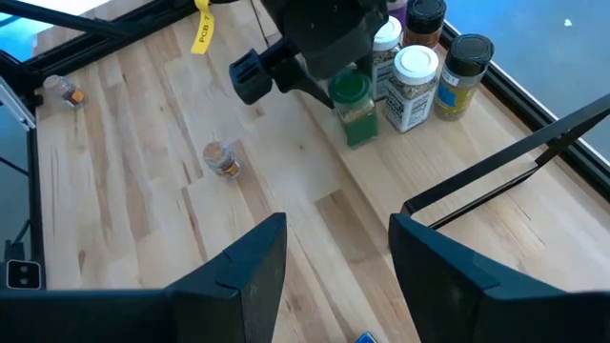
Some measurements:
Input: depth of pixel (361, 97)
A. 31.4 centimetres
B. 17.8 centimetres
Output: A
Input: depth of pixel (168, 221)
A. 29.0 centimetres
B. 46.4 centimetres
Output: B
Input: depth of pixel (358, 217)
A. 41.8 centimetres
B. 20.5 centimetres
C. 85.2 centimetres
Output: A
